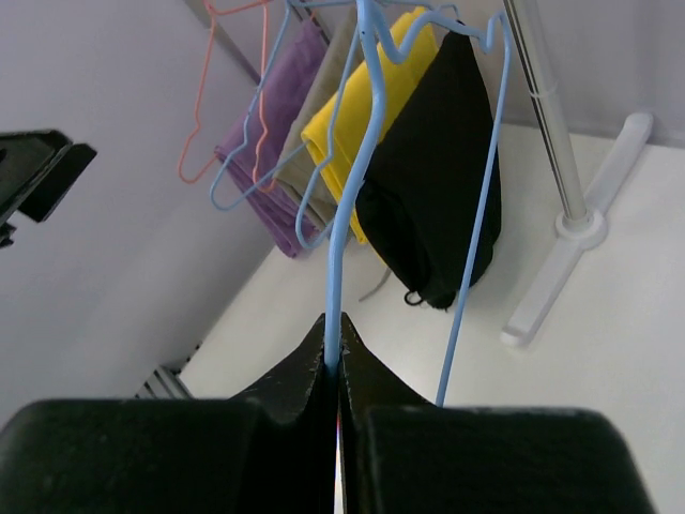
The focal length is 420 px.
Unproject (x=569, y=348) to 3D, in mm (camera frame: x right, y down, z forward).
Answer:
(271, 105, 496)

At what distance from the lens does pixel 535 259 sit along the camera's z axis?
570 mm

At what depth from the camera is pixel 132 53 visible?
0.64m

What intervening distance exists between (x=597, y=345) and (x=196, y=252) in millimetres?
688

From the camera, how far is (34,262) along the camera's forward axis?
0.65 meters

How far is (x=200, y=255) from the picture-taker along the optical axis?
2.741 feet

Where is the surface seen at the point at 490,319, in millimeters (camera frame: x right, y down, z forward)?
(199, 79, 561)

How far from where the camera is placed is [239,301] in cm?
83.6

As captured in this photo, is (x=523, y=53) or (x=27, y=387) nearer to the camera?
(x=523, y=53)

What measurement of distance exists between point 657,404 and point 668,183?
0.926 ft

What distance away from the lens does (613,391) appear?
0.45 metres

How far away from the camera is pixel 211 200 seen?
0.81 metres

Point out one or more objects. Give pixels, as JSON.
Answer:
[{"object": "bare blue hanger", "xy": [336, 246]}]

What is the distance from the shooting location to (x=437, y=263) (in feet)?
1.45

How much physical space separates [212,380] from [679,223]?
0.75 meters

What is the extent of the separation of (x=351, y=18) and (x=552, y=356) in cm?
51.9

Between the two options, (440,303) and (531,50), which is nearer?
(531,50)
